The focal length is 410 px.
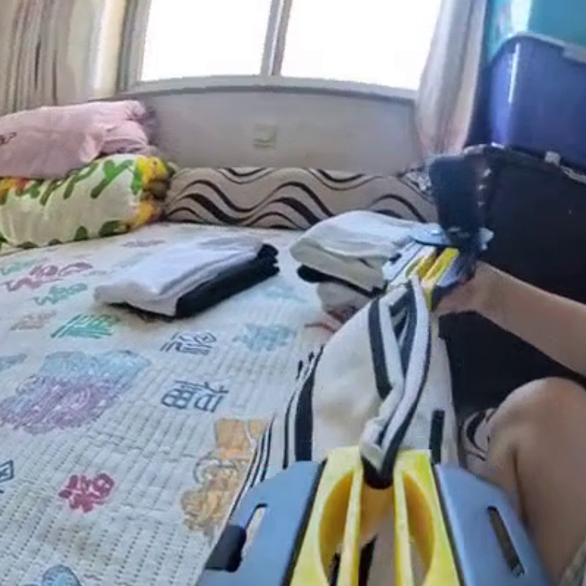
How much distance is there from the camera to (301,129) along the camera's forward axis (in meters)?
1.743

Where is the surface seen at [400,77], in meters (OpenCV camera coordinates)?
(0.403, -0.960, 1.697)

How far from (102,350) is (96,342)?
0.091 ft

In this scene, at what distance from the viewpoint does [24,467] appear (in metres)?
0.348

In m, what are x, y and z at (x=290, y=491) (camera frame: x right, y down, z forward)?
(-0.002, 0.048, 0.093)

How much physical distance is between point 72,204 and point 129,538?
1348 millimetres

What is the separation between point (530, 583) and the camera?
0.056 meters

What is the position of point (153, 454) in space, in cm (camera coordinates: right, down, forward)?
(-14.3, 14.9, 38.0)

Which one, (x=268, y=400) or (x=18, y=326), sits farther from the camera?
(x=18, y=326)

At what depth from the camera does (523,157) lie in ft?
3.298

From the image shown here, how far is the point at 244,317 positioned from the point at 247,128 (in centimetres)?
134.3

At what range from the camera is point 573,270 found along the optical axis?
3.399ft

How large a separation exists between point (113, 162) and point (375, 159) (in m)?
0.974

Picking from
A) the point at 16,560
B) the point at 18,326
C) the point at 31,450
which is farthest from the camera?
the point at 18,326

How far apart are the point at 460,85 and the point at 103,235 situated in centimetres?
130.4

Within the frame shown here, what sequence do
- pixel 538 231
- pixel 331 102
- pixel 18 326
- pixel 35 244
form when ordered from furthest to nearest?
pixel 331 102 → pixel 35 244 → pixel 538 231 → pixel 18 326

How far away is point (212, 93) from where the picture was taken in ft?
5.887

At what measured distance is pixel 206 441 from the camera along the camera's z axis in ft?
1.315

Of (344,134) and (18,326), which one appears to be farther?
(344,134)

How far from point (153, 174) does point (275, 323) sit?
112.6cm

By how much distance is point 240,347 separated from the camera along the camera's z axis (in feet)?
1.946

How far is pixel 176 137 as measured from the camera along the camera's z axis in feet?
6.045

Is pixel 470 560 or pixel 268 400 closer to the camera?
pixel 470 560
